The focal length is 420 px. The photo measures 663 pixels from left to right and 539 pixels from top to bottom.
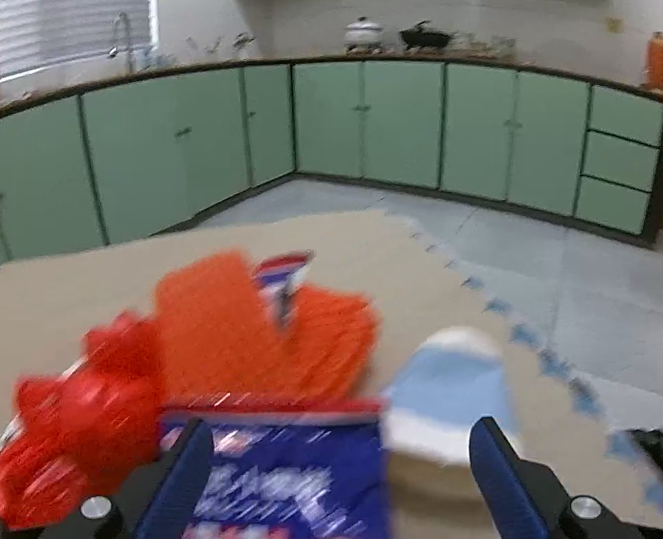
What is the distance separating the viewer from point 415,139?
2141 mm

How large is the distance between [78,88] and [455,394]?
1684mm

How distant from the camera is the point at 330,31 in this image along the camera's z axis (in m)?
2.629

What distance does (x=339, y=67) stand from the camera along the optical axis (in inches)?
85.96

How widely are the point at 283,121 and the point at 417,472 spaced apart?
2469 mm

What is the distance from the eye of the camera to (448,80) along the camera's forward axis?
1911 mm

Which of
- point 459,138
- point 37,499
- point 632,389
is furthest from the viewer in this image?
point 459,138

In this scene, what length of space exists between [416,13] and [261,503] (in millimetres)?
2820

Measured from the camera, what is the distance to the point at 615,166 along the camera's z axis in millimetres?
1624

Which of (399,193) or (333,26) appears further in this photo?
(333,26)

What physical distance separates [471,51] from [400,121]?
0.555 m

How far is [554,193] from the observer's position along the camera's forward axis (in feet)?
6.075

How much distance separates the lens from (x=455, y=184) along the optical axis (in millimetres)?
2123

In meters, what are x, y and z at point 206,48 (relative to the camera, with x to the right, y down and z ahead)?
(-0.795, -1.432, 2.345)

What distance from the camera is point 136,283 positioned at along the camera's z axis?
370 millimetres

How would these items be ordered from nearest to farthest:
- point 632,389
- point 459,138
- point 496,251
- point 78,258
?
point 78,258 < point 632,389 < point 496,251 < point 459,138

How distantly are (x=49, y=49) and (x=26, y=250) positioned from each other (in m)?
1.074

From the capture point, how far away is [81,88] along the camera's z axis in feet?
4.244

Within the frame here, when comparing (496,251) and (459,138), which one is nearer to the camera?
(496,251)

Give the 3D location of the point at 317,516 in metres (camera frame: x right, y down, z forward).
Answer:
(-0.006, 0.090, 0.136)

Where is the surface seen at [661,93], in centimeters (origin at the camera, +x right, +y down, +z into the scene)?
(150.1, -88.0, 137.2)

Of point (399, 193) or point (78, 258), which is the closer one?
point (78, 258)

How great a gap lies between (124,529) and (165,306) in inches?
5.73
